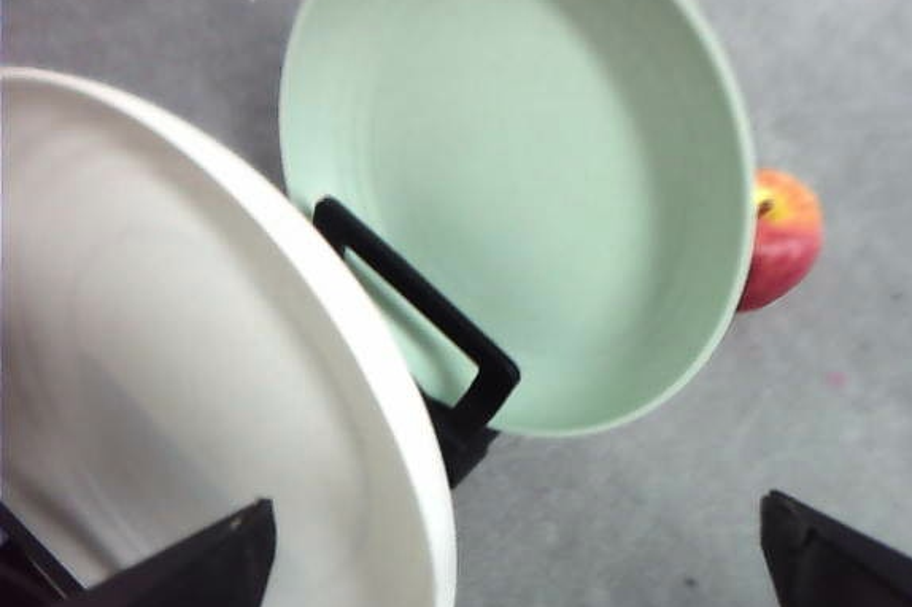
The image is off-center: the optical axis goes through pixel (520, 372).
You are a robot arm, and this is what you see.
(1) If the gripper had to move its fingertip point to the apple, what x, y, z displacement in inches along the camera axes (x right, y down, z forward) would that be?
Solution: (5.3, -4.4, 9.7)
